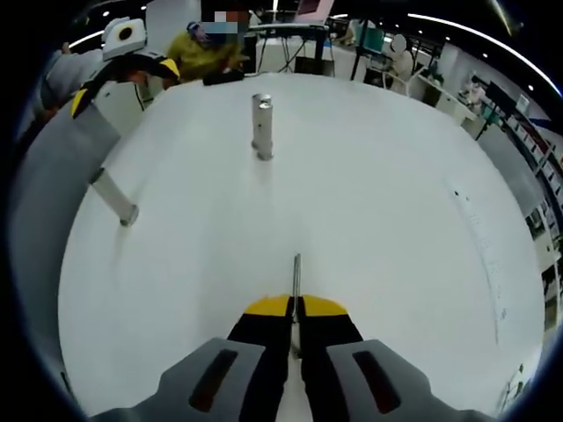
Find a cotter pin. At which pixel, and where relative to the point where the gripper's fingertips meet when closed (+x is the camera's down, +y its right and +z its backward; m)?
(296,274), offset (-0.017, 0.001, -0.007)

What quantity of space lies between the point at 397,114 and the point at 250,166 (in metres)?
0.39

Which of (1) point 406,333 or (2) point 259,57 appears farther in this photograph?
(2) point 259,57

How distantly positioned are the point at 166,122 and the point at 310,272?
337 millimetres

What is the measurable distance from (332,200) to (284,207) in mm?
48

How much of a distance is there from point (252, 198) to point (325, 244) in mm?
78

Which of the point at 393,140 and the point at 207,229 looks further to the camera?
the point at 393,140

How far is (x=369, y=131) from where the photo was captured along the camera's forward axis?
10.61 inches

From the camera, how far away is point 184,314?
106 millimetres

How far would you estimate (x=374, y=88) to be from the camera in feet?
1.53

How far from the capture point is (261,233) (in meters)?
0.15

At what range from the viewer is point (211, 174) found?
18.3 cm

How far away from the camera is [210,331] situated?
0.10 metres

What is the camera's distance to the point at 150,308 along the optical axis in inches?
4.01

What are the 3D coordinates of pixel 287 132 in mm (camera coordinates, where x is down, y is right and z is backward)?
(-112, -4, -237)

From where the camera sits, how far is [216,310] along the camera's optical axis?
0.11 meters

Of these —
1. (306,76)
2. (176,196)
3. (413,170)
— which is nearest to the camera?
(176,196)

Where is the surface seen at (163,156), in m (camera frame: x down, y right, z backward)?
(-0.076, -0.168, -0.197)
